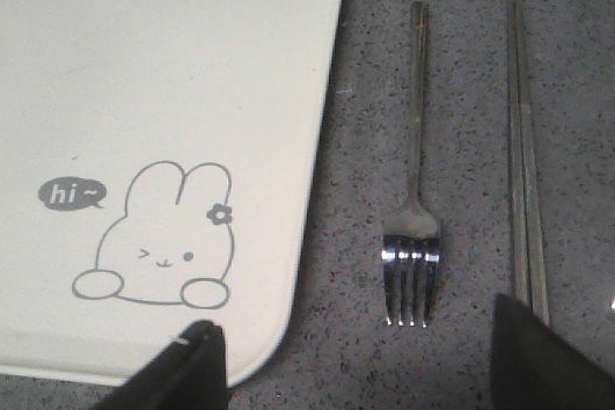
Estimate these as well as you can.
Q1. If this image were split down the middle into two tiles, which tile would lack the rabbit drawing, left or right?
A1. right

Q2. If you had to point to where the tray at (x=158, y=66) isn't, would you point right or left of centre?
A2. right

Q3. Measured horizontally, which side edge of the photo is a longer distance from the tray at (x=158, y=66): left or right?
A3. right

